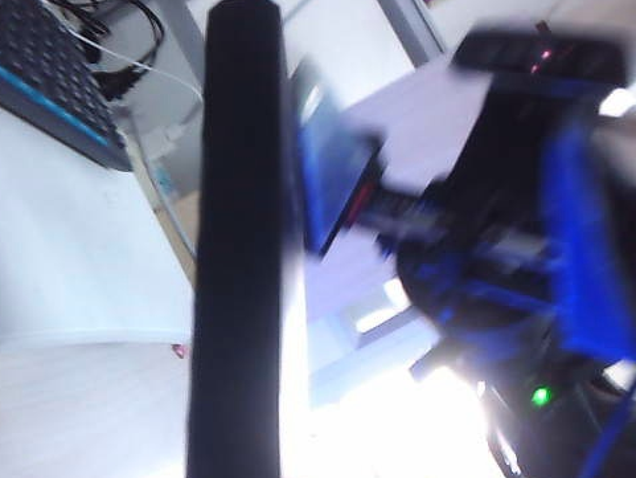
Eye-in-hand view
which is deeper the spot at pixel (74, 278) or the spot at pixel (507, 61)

spot at pixel (74, 278)

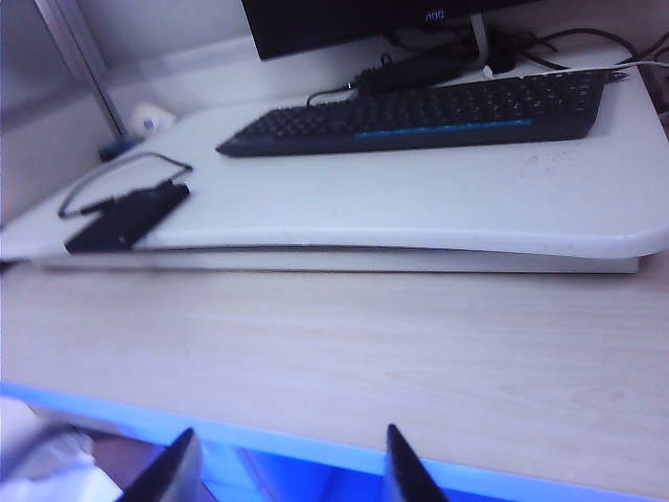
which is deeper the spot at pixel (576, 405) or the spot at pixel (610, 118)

spot at pixel (610, 118)

